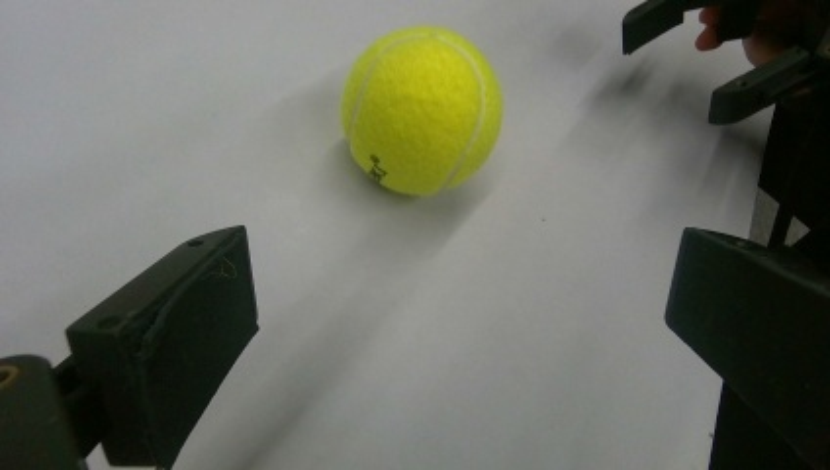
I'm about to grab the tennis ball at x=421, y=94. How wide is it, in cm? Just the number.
6.2
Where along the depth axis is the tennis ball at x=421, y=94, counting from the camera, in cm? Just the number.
14.4
